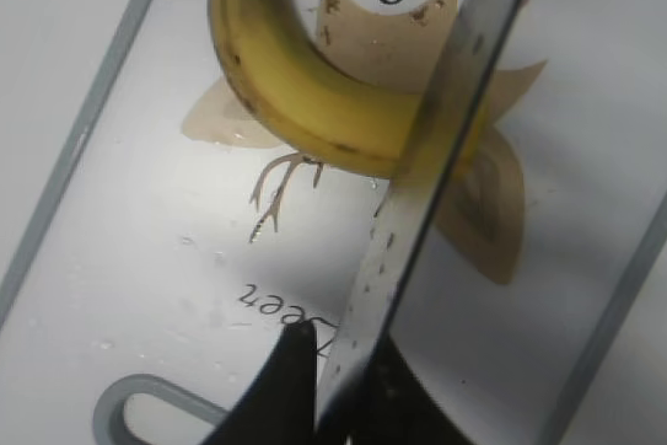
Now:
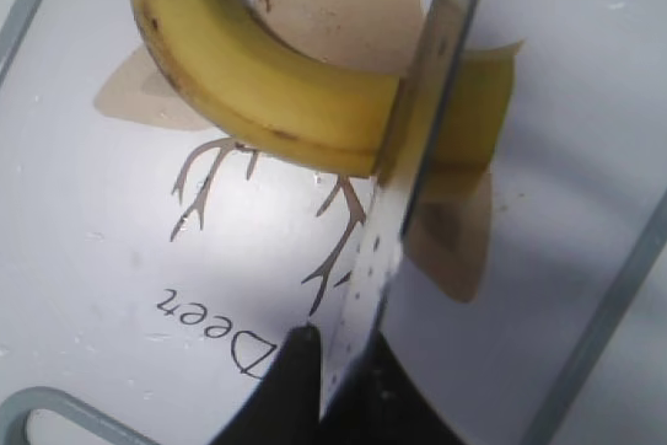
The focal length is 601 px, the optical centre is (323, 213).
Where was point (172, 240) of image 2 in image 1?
[251, 242]
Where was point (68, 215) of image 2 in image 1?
[160, 224]
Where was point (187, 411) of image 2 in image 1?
hidden
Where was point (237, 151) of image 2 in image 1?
[305, 164]
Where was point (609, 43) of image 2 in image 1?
[617, 61]
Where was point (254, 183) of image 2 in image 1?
[320, 191]
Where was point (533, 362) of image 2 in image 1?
[564, 334]
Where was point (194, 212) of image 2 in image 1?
[269, 217]
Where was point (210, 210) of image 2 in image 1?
[283, 215]
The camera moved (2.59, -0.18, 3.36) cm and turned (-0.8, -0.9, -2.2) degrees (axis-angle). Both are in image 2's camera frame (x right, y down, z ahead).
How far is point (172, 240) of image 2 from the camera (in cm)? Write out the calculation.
Same point in image 1: (251, 242)
Lens distortion: small
Without the rotation = (251, 242) rotated by (0.8, 0.9, 2.2) degrees = (260, 231)
Disparity in x = 260 - 172 = 88 px
Pixels from centre = 260 - 323 = -63 px
Depth = (focal length · move right - pixels from centre · move ahead) / disparity = (601 · 2.59 - (-63) · 3.36) / 88 = (1556.59 - (-211.68)) / 88 = 1768.27 / 88 = 20.1 cm
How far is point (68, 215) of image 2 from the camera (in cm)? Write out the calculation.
Same point in image 1: (160, 224)
Lens distortion: small
Without the rotation = (160, 224) rotated by (0.8, 0.9, 2.2) degrees = (170, 210)
Disparity in x = 170 - 68 = 102 px
Pixels from centre = 170 - 323 = -153 px
Depth = (focal length · move right - pixels from centre · move ahead) / disparity = (601 · 2.59 - (-153) · 3.36) / 102 = (1556.59 - (-514.08)) / 102 = 2070.67 / 102 = 20.3 cm
